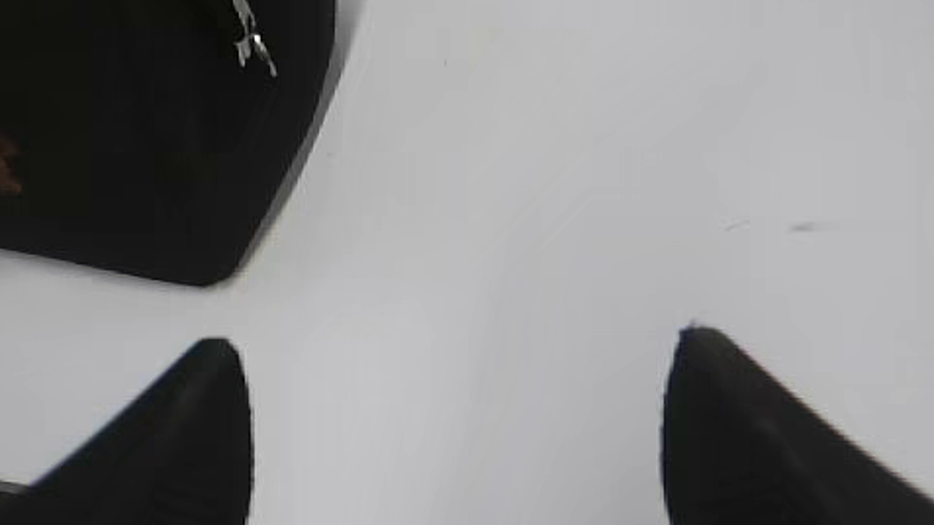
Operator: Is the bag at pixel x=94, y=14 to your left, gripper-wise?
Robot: yep
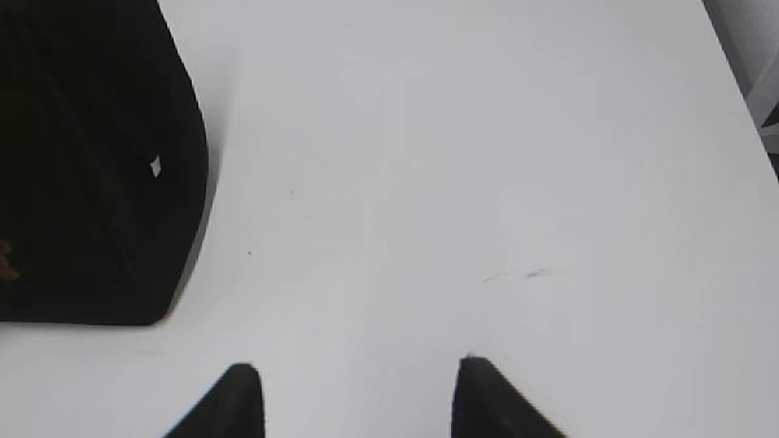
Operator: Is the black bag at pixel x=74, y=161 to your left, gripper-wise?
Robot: yep
